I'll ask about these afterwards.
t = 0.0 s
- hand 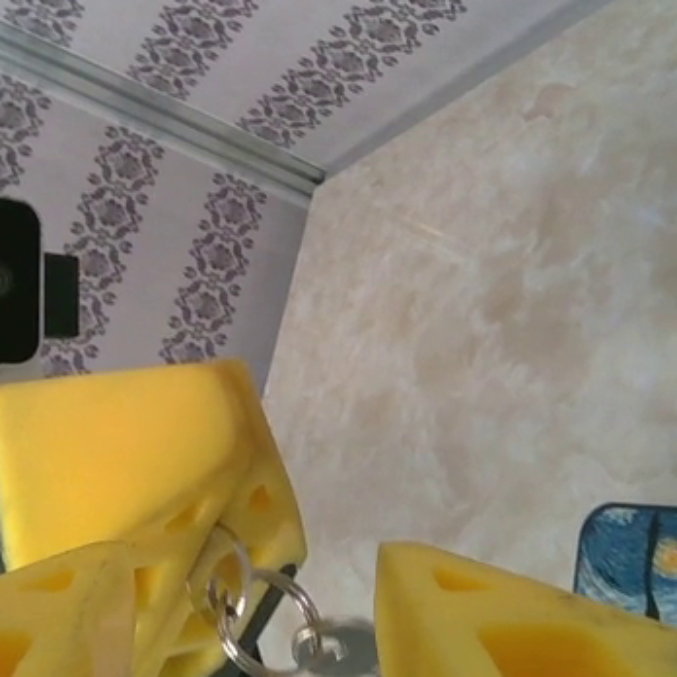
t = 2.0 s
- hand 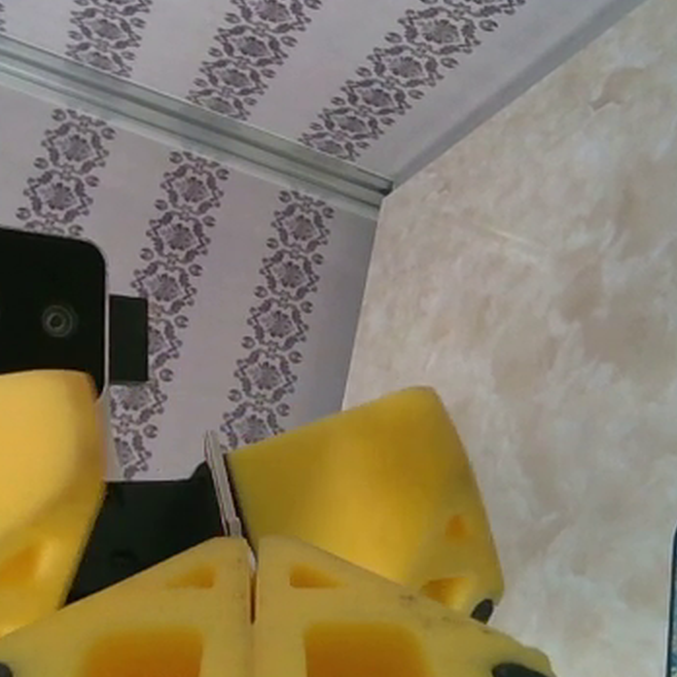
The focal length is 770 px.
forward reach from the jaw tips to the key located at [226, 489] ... 2 inches
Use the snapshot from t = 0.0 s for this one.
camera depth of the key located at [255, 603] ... 5 inches
